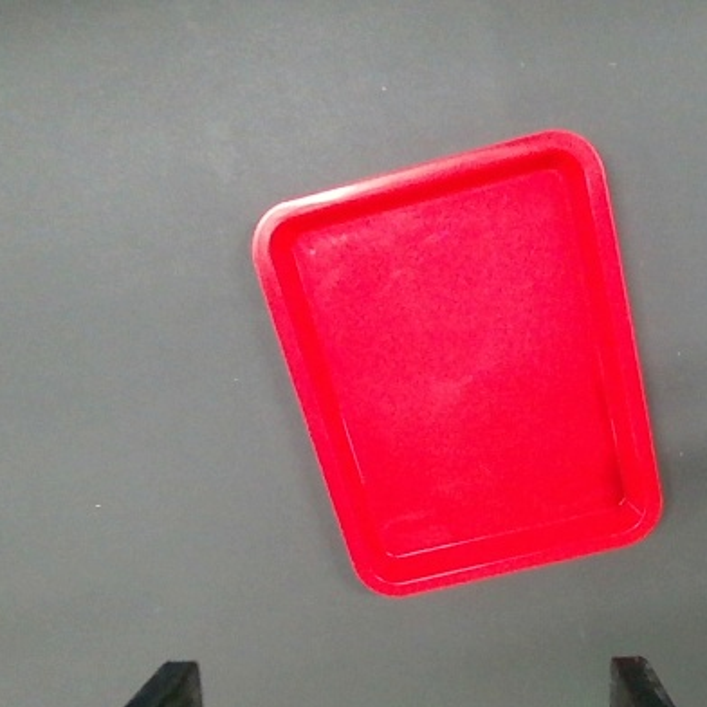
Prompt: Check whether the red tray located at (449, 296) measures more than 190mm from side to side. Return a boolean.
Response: true

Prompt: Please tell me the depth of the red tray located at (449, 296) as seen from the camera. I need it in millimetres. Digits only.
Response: 552

